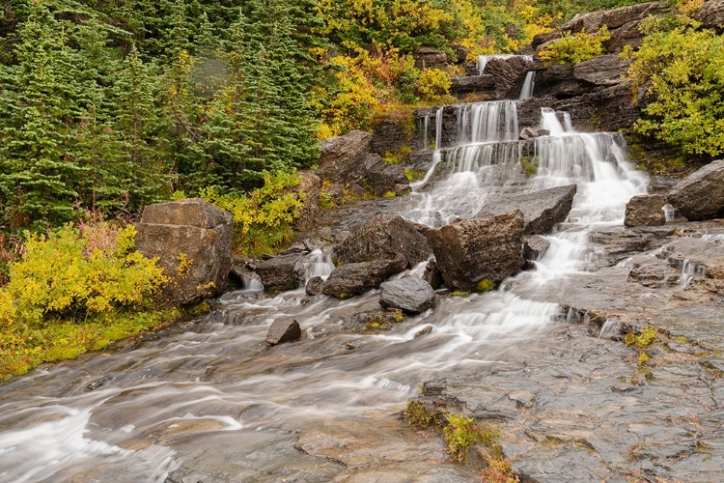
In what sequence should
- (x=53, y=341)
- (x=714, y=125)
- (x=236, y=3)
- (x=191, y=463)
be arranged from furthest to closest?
1. (x=236, y=3)
2. (x=714, y=125)
3. (x=53, y=341)
4. (x=191, y=463)

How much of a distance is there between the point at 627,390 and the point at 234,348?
695 centimetres

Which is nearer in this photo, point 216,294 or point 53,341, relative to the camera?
point 53,341

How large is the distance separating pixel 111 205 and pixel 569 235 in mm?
13189

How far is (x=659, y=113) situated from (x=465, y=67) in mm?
13352

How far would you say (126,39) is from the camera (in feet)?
62.0

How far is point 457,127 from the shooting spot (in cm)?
2244

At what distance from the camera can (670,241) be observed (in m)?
11.1

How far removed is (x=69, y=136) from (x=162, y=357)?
6.38m

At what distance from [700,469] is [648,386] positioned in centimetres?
172

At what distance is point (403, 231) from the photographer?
1257 centimetres

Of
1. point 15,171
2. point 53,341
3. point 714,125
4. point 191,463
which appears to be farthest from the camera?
point 714,125

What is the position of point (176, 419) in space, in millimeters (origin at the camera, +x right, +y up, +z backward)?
(-2465, -2362, -5863)

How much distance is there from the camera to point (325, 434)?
4.93 m

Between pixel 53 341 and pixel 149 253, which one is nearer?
pixel 53 341

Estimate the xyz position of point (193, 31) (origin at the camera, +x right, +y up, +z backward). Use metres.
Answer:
(-8.16, 10.17, -21.41)

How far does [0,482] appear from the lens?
15.7 ft

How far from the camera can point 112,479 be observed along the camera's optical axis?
14.6 ft

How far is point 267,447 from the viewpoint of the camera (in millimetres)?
4715

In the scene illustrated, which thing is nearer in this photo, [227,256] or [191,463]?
[191,463]

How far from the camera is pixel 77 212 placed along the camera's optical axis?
11.3 meters

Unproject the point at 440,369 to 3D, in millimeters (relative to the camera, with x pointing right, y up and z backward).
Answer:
(1208, -1964, -6789)

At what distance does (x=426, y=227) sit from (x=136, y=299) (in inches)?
321
